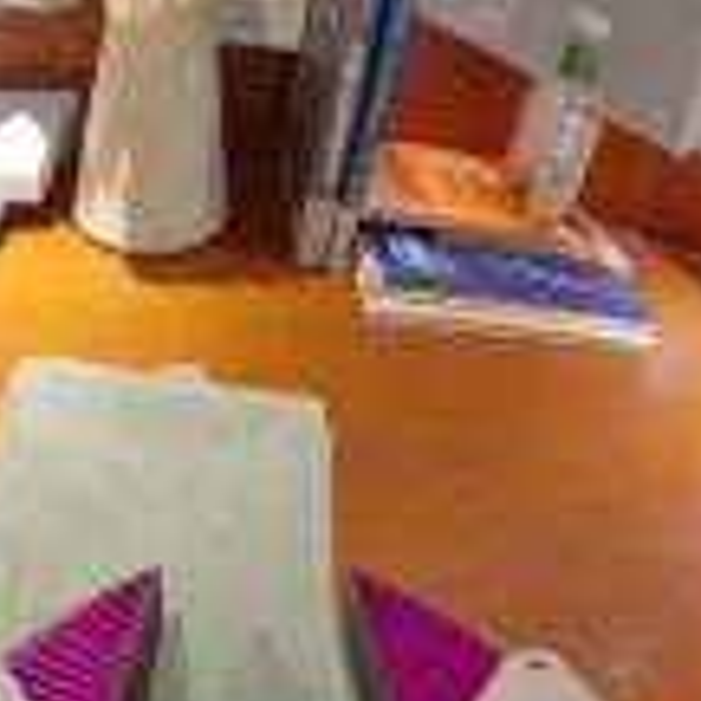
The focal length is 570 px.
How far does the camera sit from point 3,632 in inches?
7.21

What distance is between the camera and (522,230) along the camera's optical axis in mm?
488

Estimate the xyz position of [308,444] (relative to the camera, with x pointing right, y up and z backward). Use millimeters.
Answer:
(-23, -52, -315)

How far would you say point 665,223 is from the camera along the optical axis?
698 millimetres

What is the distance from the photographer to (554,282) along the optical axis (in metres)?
0.480

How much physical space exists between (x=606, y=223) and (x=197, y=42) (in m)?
0.563

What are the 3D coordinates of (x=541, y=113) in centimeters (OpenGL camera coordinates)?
(17.4, 20.3, -44.6)

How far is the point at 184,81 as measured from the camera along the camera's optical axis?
1.166 ft

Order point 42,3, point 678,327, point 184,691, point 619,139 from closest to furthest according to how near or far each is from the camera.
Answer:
point 184,691
point 42,3
point 678,327
point 619,139

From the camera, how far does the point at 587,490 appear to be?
35.4 cm

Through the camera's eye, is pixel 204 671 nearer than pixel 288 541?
Yes

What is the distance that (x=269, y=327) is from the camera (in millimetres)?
392

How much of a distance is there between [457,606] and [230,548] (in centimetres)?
12.3

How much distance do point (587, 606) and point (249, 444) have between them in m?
0.222

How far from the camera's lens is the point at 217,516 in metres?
0.272

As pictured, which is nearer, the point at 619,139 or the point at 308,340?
the point at 308,340

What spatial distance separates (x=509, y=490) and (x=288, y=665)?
17.6 cm

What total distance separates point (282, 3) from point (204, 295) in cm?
26.5

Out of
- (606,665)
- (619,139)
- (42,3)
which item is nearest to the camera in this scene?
(606,665)

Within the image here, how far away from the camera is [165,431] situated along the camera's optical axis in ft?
0.964

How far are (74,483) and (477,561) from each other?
21.8cm

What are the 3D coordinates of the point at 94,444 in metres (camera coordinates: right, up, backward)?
(-0.130, -0.049, -0.269)

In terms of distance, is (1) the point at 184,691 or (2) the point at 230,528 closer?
(1) the point at 184,691
